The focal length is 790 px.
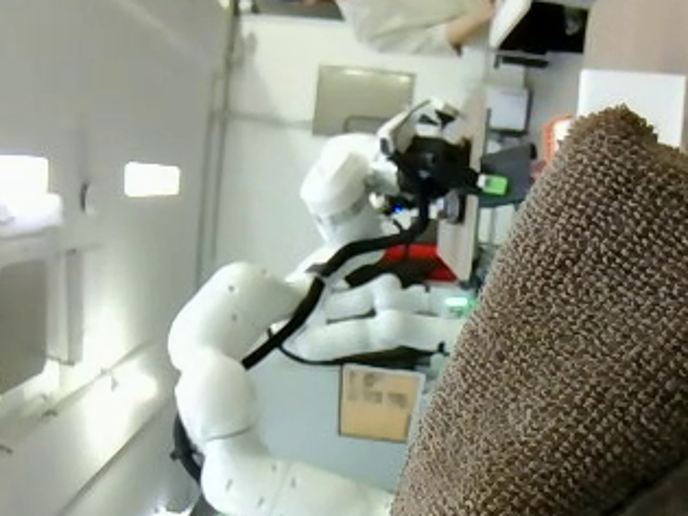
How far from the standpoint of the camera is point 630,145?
11.1 centimetres

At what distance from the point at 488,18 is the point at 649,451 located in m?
2.291

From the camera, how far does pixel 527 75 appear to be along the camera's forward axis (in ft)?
17.667

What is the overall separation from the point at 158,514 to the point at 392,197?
14.895 feet

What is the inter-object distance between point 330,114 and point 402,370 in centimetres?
276.4

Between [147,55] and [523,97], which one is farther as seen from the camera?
[523,97]

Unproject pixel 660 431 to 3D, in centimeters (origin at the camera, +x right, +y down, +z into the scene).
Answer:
(4.3, 2.3, 10.0)

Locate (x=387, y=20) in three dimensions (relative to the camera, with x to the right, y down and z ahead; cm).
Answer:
(12.0, -70.5, 231.0)

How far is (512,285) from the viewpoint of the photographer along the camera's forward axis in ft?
0.376

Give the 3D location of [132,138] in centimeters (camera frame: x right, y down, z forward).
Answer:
(-118.2, -67.8, 435.4)

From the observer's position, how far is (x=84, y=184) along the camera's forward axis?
3730 mm

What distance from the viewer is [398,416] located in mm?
3363

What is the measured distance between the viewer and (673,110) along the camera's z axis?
2.277 ft

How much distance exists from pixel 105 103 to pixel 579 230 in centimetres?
408.9

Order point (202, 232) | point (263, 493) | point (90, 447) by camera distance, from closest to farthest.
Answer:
point (263, 493) → point (90, 447) → point (202, 232)

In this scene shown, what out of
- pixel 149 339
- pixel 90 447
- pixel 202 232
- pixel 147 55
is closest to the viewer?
pixel 90 447

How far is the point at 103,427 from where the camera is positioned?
13.587ft

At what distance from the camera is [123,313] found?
4.420m

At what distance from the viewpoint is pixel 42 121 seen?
321.5cm

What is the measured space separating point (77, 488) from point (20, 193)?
62.41 inches

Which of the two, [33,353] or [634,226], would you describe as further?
[33,353]

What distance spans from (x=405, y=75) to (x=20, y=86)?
10.236 ft

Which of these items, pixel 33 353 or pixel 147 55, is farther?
pixel 147 55
